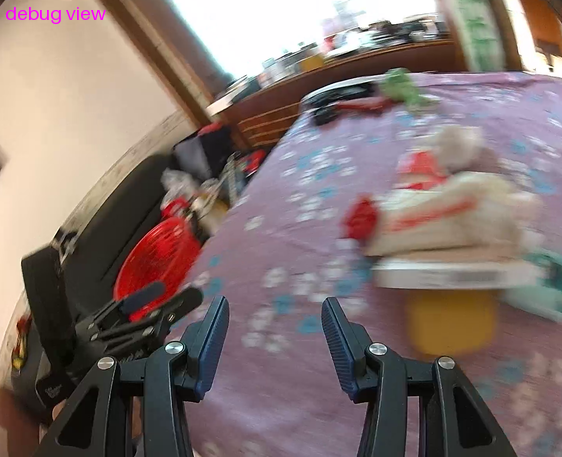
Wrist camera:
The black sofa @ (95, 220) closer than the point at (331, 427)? No.
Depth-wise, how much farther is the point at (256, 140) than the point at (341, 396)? Around 110.1 cm, I think.
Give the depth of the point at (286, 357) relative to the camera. The depth is 19.4 cm.
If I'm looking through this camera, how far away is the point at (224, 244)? I'd say 36.0 cm.
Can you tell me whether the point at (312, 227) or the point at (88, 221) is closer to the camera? The point at (312, 227), by the look of it.
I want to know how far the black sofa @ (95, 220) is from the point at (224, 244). 112.3 cm or so.
